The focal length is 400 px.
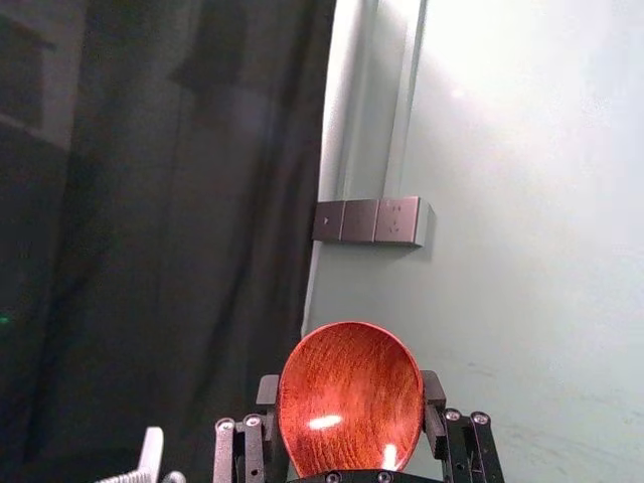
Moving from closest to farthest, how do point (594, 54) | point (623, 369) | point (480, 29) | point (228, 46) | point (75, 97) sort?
point (623, 369) < point (594, 54) < point (75, 97) < point (480, 29) < point (228, 46)

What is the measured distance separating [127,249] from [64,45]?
1.143 ft

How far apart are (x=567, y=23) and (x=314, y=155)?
0.52 metres

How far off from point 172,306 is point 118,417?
0.735ft

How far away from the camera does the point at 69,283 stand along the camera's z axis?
0.68 m

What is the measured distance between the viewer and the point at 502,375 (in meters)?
0.61

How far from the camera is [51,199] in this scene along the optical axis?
25.27 inches

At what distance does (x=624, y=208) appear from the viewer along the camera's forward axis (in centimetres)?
53.5

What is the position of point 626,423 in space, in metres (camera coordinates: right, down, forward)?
(0.387, 0.230, 0.499)

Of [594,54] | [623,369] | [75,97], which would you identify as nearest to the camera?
[623,369]

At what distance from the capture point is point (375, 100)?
87.8 centimetres

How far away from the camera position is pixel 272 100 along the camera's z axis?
874mm

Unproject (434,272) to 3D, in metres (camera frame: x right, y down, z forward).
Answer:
(0.204, 0.054, 0.715)

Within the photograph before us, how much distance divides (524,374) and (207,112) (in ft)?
2.41

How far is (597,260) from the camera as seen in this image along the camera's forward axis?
0.55 m

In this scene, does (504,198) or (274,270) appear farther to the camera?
(274,270)

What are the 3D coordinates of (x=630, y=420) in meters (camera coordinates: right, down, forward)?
(0.391, 0.225, 0.497)

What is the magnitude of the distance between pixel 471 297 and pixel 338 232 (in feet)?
0.96

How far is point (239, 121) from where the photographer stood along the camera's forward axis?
2.740 feet

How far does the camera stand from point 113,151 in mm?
698

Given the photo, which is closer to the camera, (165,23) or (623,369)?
(623,369)

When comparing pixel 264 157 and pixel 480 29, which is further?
pixel 264 157

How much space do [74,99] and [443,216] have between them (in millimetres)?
662
